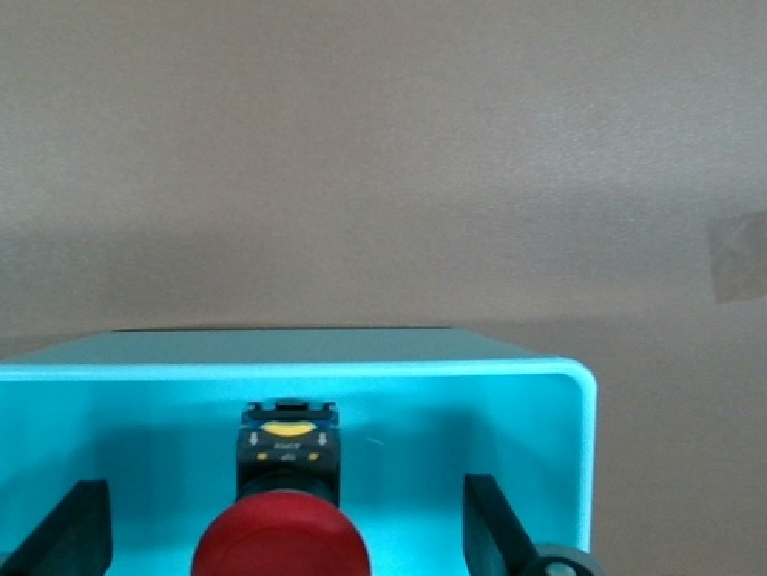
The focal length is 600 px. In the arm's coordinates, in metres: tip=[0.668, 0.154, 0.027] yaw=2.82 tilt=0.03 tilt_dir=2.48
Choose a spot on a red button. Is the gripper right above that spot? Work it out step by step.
Red button: at (280, 567)
Spot straight below the gripper: (289, 490)
Offset right in the picture ≈ -0.001 m
Offset up in the picture ≈ -0.003 m
Picture right, in the arm's axes = (cos(yaw), sin(yaw)) = (cos(2.82), sin(2.82)) = (-0.949, 0.316)
Picture up, in the arm's axes = (-sin(yaw), cos(yaw)) = (-0.316, -0.949)
Move = offset right × picture right + offset up × picture up = -0.001 × (-0.949, 0.316) + (-0.003) × (-0.316, -0.949) = (0.002, 0.003) m
New position = tip + move = (0.668, 0.154) + (0.002, 0.003) = (0.670, 0.157) m
Length of the move = √(0.002² + 0.003²) = 0.004 m
Lined up (within 0.02 m)? 0.004 < 0.02, so yes
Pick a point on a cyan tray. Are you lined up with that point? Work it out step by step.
Cyan tray: at (263, 371)
Spot straight below the gripper: (289, 490)
Offset right in the picture ≈ -0.004 m
Offset up in the picture ≈ 0.039 m
Picture right, in the arm's axes = (cos(yaw), sin(yaw)) = (cos(2.82), sin(2.82)) = (-0.949, 0.316)
Picture up, in the arm's axes = (-sin(yaw), cos(yaw)) = (-0.316, -0.949)
Move = offset right × picture right + offset up × picture up = -0.004 × (-0.949, 0.316) + 0.039 × (-0.316, -0.949) = (-0.009, -0.038) m
New position = tip + move = (0.668, 0.154) + (-0.009, -0.038) = (0.659, 0.116) m
Length of the move = √((-0.009)² + (-0.038)²) = 0.039 m
Lined up (within 0.02 m)? 0.039 ≥ 0.02, so no
